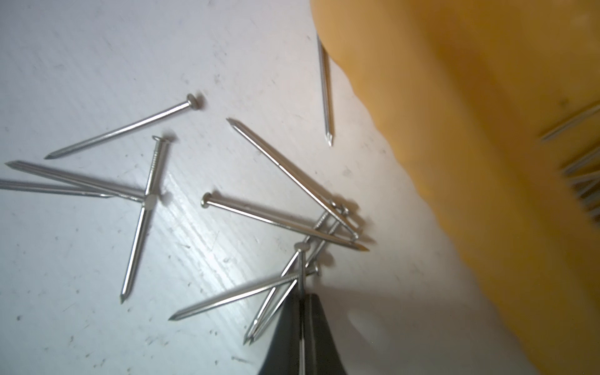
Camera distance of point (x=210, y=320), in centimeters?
9.3 cm
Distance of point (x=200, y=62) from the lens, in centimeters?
8.8 cm
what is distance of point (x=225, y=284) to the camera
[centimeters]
9.3 cm
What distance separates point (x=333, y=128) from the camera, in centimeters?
8.8 cm
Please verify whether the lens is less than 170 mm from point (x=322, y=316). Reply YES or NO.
YES
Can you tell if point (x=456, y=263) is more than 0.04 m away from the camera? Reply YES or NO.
YES
